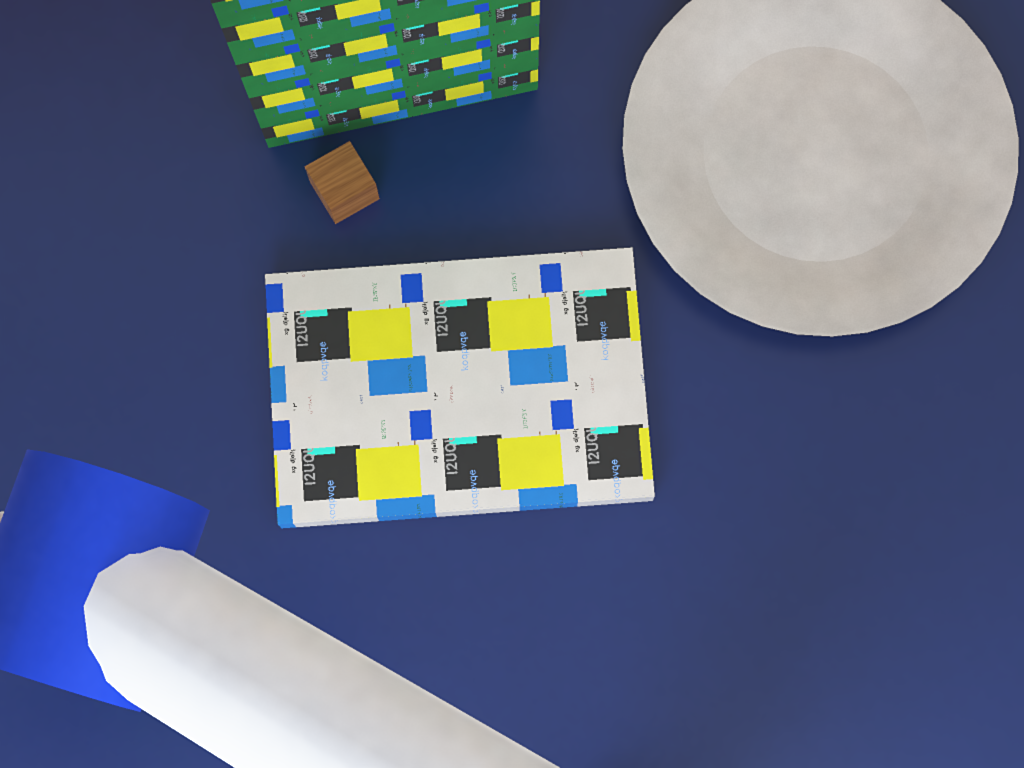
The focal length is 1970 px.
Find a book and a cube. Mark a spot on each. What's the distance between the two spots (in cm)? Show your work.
Book: pixel (457, 388), depth ≈ 129.1 cm
Cube: pixel (342, 182), depth ≈ 130.6 cm
Difference across the image ≈ 15.7 cm
Depth difference = 130.6 - 129.1 = 1.5 cm
Straight-line distance = sqrt(difference across the image^2 + depth difference^2) = sqrt(15.7^2 + 1.5^2) = 15.8 cm
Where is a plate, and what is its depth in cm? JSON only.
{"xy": [821, 157], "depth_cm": 134.0}
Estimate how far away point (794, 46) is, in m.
1.35
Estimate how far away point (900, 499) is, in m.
1.30
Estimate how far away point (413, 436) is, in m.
1.28
